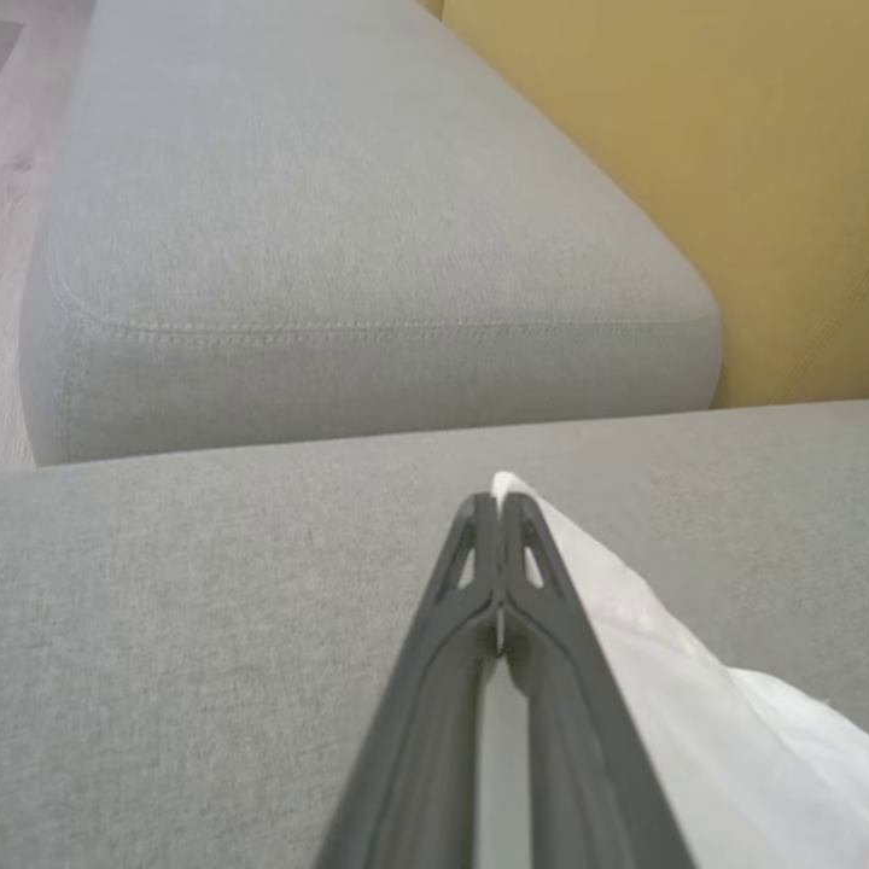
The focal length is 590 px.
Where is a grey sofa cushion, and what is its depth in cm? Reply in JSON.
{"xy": [348, 261], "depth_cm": 40.6}
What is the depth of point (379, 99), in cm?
59.8
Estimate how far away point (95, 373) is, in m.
0.347
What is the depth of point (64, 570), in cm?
19.8
